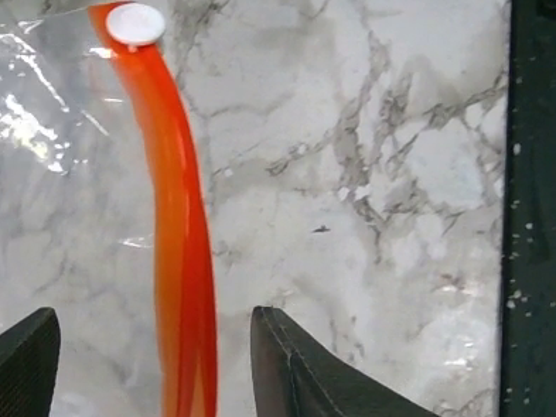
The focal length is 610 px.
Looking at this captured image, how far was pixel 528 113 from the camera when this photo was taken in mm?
378

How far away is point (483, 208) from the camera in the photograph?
349 millimetres

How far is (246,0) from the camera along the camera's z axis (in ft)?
1.408

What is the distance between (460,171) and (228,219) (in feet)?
0.430

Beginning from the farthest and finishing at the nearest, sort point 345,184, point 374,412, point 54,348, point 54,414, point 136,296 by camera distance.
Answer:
1. point 345,184
2. point 136,296
3. point 54,414
4. point 54,348
5. point 374,412

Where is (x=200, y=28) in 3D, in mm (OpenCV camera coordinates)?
(-54, -121, 419)

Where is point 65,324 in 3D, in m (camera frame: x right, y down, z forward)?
(-0.117, 0.064, 0.323)

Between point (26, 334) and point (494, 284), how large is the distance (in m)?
0.266

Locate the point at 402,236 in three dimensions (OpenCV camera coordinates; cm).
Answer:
(6.5, 1.6, 34.3)

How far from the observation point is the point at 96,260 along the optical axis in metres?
0.340

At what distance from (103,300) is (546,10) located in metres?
0.319

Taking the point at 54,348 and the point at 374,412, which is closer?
the point at 374,412

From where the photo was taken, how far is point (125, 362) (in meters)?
0.314

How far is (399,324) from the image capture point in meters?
0.320

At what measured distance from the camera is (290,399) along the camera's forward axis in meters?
0.107

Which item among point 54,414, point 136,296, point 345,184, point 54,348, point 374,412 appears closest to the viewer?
point 374,412

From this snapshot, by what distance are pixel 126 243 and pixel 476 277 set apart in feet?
0.617

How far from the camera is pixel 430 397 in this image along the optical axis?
0.303 meters

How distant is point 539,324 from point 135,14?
0.252m

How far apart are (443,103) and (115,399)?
25.2 centimetres

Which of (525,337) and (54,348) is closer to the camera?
(54,348)

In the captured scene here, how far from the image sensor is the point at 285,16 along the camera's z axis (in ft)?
1.380

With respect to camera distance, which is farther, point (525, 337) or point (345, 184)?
point (345, 184)
